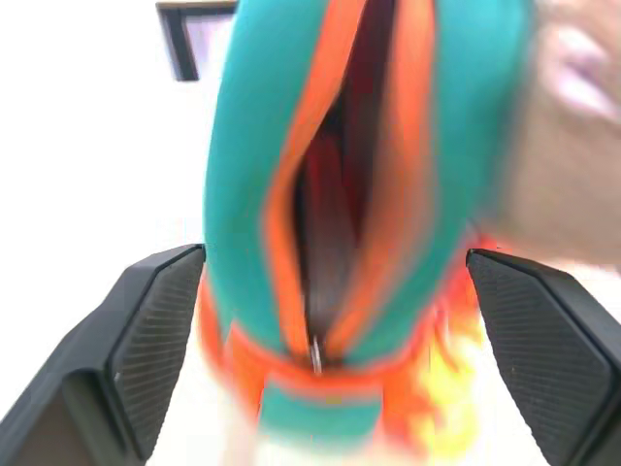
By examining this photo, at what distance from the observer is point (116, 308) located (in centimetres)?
6.7

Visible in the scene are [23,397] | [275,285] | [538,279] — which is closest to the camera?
[23,397]

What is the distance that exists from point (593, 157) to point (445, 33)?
1.67 inches

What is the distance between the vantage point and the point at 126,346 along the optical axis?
0.062m

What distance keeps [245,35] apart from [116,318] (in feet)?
0.190

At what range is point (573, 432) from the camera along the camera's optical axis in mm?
64

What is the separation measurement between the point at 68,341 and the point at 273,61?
6.3 centimetres

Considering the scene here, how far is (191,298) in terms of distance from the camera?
3.64 inches

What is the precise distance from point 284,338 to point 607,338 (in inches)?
3.09

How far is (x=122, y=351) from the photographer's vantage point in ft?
0.199

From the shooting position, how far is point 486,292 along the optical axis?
94 millimetres

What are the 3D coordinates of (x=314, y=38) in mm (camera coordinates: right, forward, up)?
(1, 73, 38)

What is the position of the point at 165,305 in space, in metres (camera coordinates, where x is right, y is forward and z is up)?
(-0.029, 0.076, -0.014)

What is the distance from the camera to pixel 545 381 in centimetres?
7.1

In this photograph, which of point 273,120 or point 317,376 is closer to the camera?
point 273,120

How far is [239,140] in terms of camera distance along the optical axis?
0.083 m

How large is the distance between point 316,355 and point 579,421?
69 mm

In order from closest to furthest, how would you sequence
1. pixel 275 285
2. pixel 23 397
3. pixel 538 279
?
pixel 23 397 < pixel 538 279 < pixel 275 285

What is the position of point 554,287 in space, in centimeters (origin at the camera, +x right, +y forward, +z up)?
(4.7, 7.3, -1.0)

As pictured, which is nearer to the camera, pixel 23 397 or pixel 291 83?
pixel 23 397

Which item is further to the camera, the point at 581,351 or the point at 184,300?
the point at 184,300

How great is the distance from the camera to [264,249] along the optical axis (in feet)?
0.324
